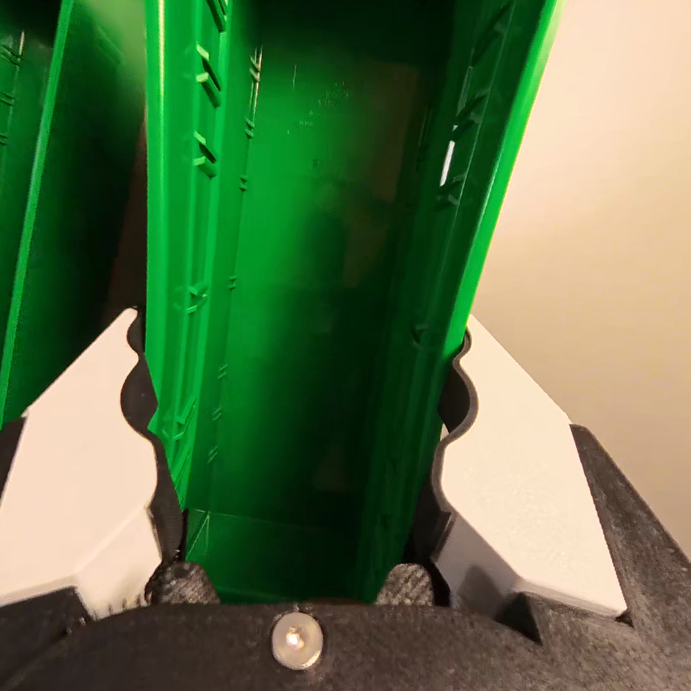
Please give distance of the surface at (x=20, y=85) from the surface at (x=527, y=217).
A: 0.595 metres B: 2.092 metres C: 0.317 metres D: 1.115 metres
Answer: C: 0.317 metres
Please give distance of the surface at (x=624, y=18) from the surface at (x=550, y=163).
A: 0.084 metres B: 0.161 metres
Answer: A: 0.084 metres
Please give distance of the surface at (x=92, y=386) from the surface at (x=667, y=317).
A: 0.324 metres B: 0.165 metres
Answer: A: 0.324 metres
